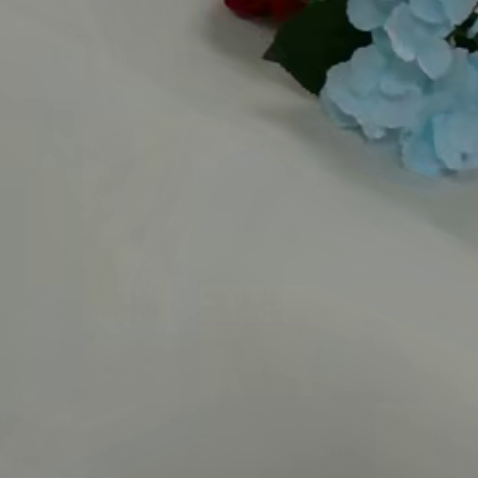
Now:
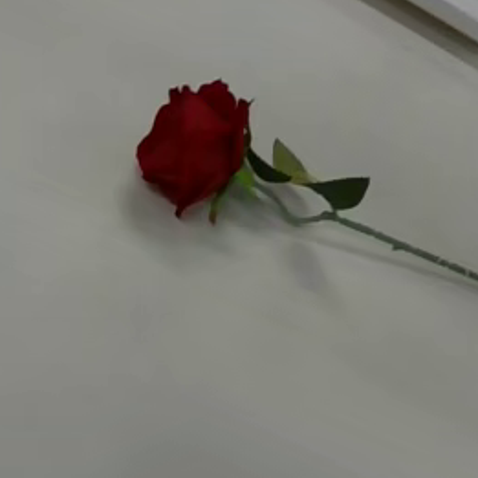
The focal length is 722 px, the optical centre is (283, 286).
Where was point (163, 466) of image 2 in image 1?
[250, 322]
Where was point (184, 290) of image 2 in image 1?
[262, 147]
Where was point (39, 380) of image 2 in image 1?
[122, 238]
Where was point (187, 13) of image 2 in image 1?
out of view
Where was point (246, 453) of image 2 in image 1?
[332, 310]
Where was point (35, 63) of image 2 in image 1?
out of view
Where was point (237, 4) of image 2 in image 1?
out of view
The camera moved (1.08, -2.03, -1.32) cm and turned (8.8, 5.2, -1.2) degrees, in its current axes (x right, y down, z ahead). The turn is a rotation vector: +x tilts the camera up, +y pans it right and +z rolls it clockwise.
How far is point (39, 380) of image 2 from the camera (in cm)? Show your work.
Same point in image 1: (122, 238)
Lens distortion: small
With the camera's turn undone = (122, 238) rotated by (-8.8, -5.2, 1.2) degrees = (51, 345)
Disparity in y = 345 − 380 = -35 px
Pixels from centre = 345 − 286 = 59 px
Depth = (focal length × move down − pixels from centre × move ahead) / disparity = (722 × (-2.03) − 59 × (-1.32)) / (-35) = (-1465.66 − (-77.88)) / (-35) = -1387.78 / (-35) = 39.7 cm
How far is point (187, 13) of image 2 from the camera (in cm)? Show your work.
Same point in image 1: out of view, so can't triangulate
Estimated depth ≈ 62.6 cm
